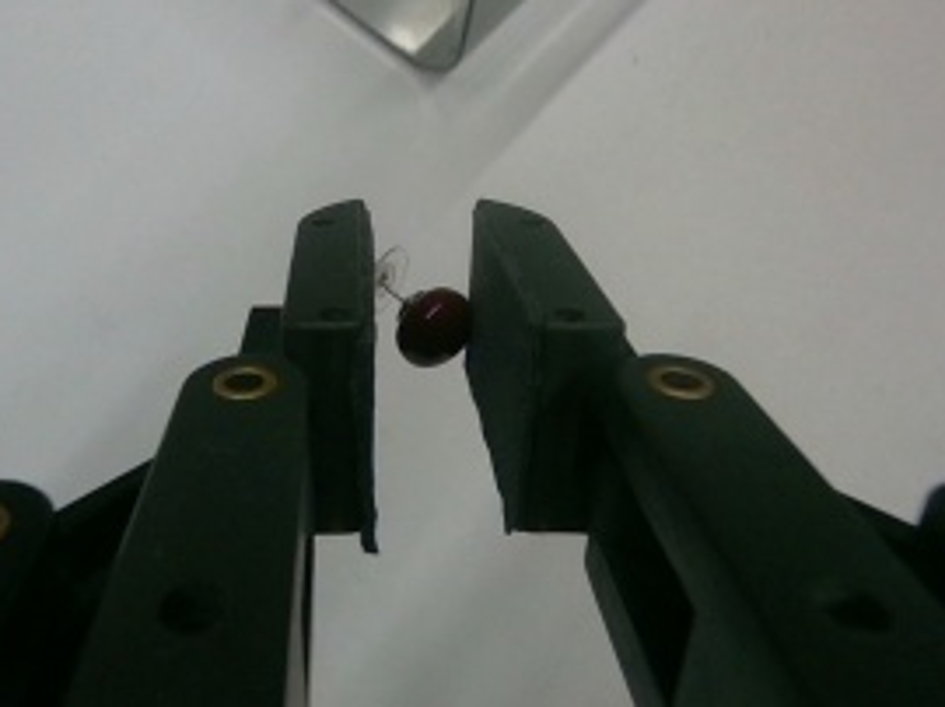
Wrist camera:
> For a two-finger grasp, how wide is the dark red bead?
1.0 centimeters
